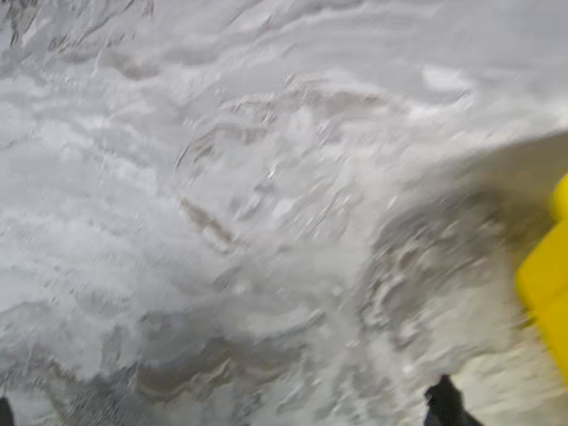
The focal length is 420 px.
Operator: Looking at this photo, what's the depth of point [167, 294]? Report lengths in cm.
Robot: About 24.5 cm.
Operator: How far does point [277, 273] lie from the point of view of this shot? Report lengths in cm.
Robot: About 24.6 cm.
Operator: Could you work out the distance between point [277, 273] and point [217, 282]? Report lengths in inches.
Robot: About 1.4 in.
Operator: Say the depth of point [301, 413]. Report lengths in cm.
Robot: About 21.2 cm.
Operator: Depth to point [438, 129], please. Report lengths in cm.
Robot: About 28.7 cm.
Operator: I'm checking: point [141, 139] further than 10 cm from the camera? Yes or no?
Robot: Yes.
